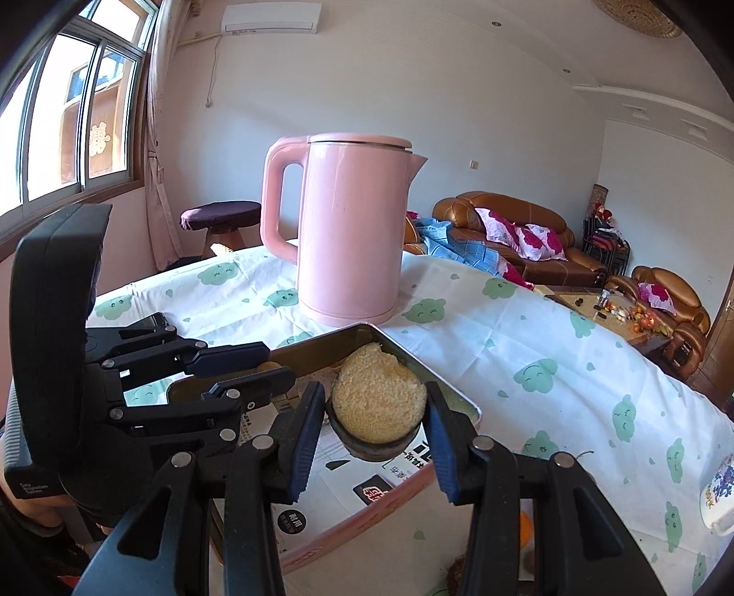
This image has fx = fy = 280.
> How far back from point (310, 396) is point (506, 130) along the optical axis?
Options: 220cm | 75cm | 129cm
220cm
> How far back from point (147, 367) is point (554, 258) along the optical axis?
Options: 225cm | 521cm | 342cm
225cm
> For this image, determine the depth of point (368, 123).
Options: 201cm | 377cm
201cm
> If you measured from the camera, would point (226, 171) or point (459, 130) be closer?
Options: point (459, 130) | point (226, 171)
point (226, 171)
